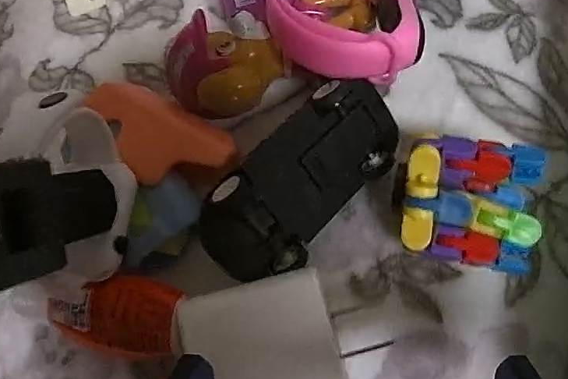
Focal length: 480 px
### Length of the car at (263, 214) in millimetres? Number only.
74

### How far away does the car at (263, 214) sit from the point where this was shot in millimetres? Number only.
139

